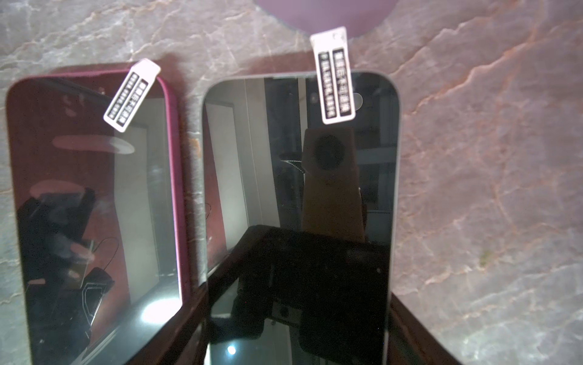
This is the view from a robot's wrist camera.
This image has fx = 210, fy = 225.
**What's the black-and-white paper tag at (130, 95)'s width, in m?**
Maybe 0.011 meters.

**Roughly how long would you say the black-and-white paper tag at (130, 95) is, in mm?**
Looks like 30 millimeters.

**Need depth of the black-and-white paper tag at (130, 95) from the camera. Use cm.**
Maybe 8.5 centimeters.

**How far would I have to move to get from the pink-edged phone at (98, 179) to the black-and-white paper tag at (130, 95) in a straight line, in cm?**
Best guess: 3.6 centimeters.

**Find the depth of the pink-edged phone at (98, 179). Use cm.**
It's about 8.7 centimeters away.

